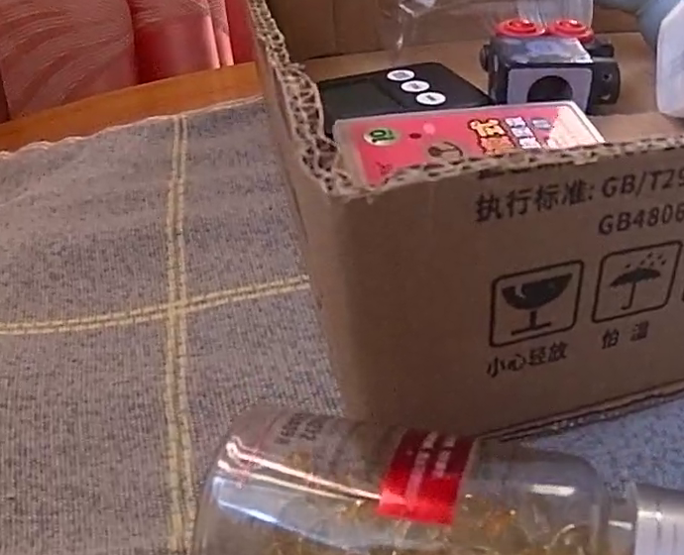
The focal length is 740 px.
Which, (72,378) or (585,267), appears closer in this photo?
(585,267)

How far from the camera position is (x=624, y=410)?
174mm

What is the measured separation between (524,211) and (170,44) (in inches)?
15.59

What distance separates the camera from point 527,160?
0.13 meters

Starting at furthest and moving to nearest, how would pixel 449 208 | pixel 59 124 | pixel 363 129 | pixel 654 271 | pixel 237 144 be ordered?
pixel 59 124
pixel 237 144
pixel 363 129
pixel 654 271
pixel 449 208

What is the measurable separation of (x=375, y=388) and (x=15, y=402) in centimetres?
11.0

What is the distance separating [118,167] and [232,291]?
0.10 meters

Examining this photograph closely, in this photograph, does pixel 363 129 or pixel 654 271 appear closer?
pixel 654 271

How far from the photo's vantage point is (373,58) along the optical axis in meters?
0.35

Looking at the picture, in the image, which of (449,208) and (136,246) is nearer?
(449,208)

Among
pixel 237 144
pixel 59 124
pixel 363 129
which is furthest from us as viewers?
pixel 59 124

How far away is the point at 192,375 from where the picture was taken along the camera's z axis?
0.20 m

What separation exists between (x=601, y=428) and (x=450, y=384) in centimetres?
4.7

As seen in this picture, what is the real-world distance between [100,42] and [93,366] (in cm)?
31.5

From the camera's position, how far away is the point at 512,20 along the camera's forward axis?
291 mm

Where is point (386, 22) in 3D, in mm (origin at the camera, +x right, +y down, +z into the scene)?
(18, -127, 351)

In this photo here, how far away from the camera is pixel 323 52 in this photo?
0.35 meters

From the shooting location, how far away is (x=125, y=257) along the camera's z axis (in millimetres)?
249

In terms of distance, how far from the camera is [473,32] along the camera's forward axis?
0.32m

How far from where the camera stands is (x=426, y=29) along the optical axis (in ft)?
1.01

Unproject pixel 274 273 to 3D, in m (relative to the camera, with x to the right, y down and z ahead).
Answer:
(-0.022, -0.002, 0.237)

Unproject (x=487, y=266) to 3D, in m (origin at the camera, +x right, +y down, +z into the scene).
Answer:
(0.027, -0.002, 0.137)

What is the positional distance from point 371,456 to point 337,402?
0.07m
